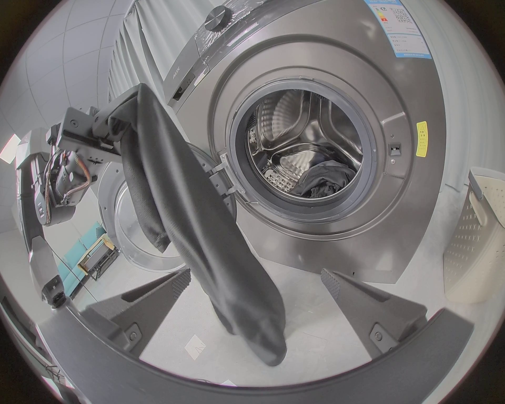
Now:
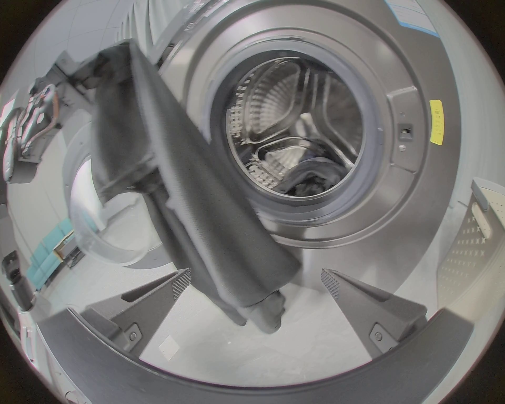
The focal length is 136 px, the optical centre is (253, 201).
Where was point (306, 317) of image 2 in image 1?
[327, 300]
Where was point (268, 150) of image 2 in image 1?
[281, 155]
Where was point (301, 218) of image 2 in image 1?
[317, 218]
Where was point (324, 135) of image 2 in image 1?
[331, 139]
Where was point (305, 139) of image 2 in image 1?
[314, 145]
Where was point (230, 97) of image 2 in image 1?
[250, 122]
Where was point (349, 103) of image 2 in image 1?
hidden
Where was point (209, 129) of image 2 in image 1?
[236, 151]
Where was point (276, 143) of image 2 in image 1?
[288, 148]
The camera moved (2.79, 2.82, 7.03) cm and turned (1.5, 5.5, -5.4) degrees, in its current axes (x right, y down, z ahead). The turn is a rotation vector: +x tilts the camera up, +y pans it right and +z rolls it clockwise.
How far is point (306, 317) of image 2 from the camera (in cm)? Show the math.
Match in image 1: (327, 300)
Lens distortion: too large to triangulate
Depth by eye ~ 32.1 cm
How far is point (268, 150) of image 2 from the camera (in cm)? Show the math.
Match in image 1: (281, 155)
Lens distortion: small
Corrected for the turn = (281, 155) rotated by (-1.5, -5.5, 5.4) degrees = (271, 162)
Disparity in y = 162 - 150 = 12 px
Pixels from centre = 162 - 201 = -39 px
Depth = (focal length * move down - pixels from centre * move ahead) / disparity = (136 * 2.82 - (-39) * 7.03) / 12 = (383.52 - (-274.17)) / 12 = 657.69 / 12 = 54.8 cm
